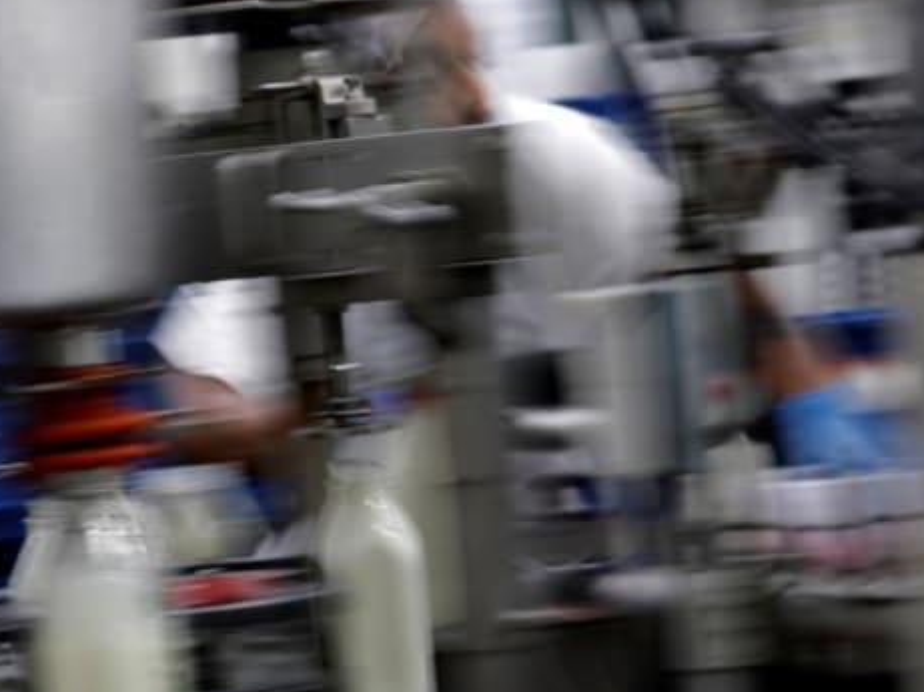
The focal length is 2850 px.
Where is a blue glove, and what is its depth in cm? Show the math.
Location: (836, 432)
Edges: (776, 418), (910, 452)
Size in pixels = √((910 - 776)² + (452 - 418)²) = 138 px
Physical size ≈ 16.0 cm
Distance = focal length × physical size / size in pixels = 2850 × 16.0 / 138 = 330.4 cm
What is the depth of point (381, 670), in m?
2.579
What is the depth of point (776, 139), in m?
2.209
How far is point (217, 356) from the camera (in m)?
4.205
